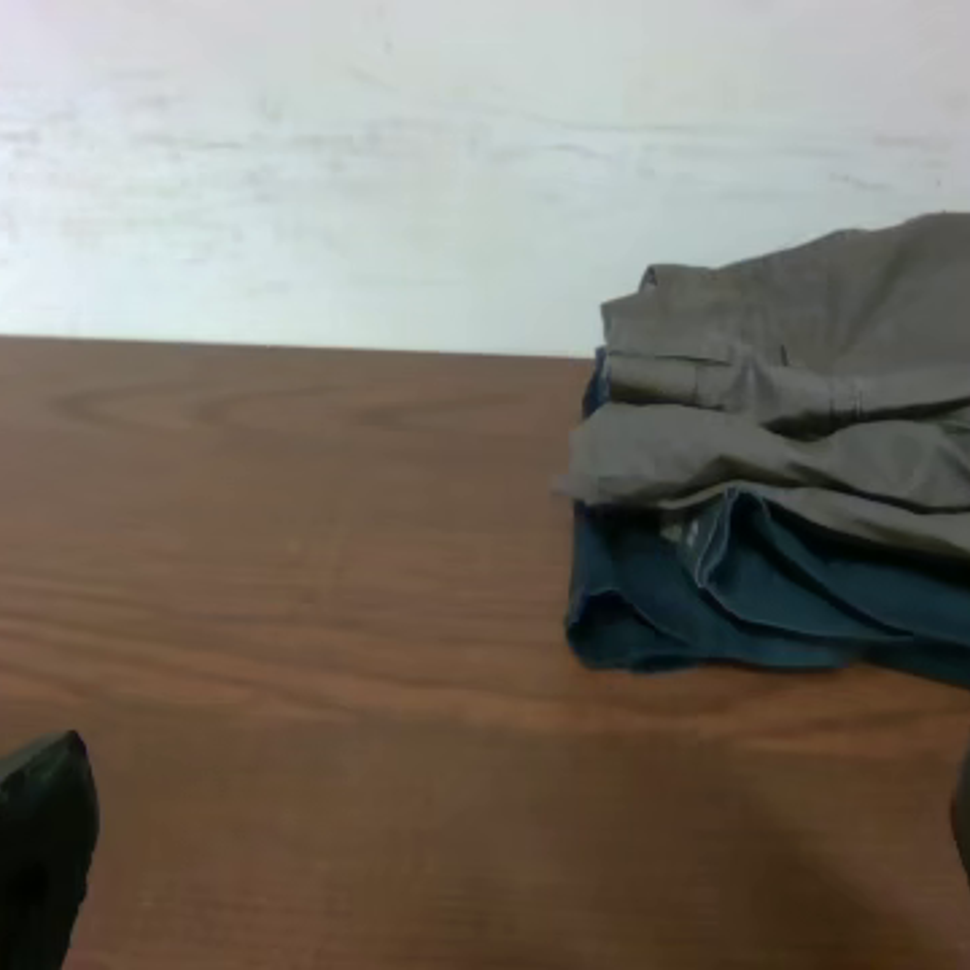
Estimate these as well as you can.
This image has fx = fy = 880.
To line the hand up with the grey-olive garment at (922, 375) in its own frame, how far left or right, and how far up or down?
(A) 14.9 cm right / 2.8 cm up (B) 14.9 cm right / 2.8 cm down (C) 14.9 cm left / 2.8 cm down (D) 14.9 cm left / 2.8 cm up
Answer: B
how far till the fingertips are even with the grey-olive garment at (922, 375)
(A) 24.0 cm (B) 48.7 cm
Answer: A
